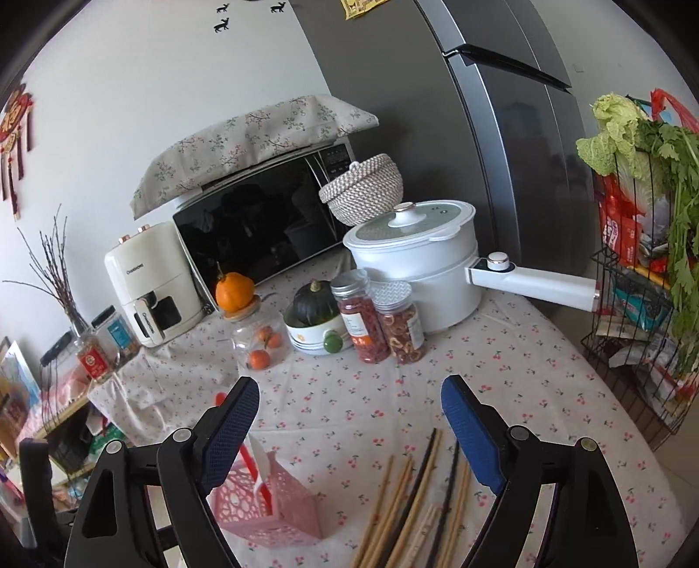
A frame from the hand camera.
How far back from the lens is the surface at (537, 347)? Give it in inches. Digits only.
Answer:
13.0
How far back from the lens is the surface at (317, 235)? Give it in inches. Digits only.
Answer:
25.2
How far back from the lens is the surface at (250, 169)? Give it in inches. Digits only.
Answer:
20.2
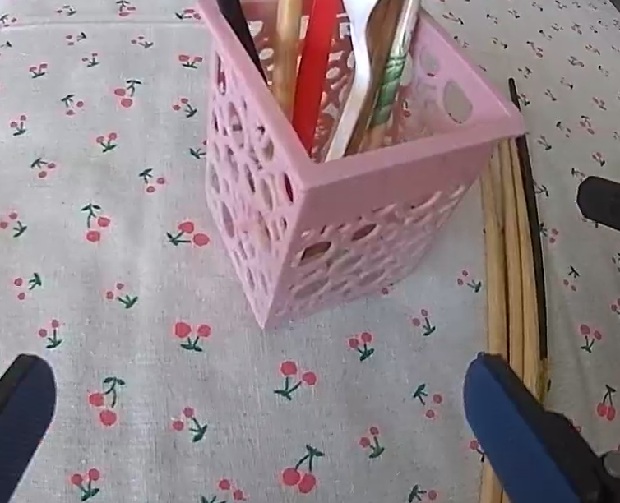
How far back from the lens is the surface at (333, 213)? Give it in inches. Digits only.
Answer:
5.2
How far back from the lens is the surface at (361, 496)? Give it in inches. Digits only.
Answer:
6.6
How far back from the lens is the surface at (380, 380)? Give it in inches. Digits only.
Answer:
7.6
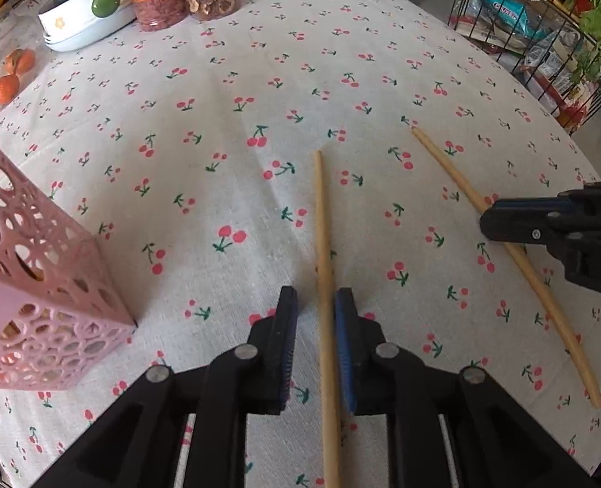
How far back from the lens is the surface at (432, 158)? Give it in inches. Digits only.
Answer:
6.3
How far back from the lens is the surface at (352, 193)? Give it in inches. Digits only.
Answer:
5.9
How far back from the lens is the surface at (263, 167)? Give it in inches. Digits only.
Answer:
6.1
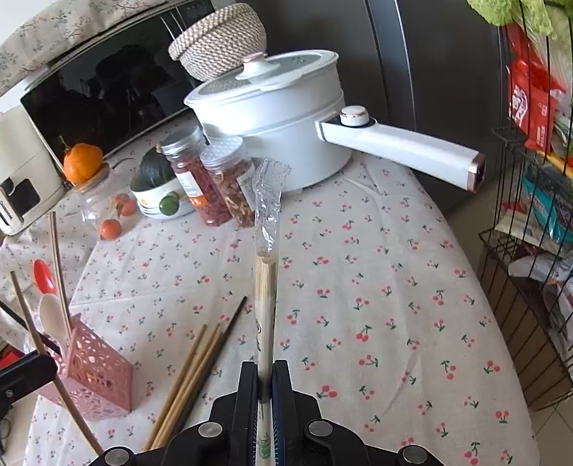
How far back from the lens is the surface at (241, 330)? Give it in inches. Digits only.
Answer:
11.9
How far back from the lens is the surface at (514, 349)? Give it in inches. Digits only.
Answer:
14.9
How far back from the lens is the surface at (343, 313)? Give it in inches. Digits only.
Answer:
11.3
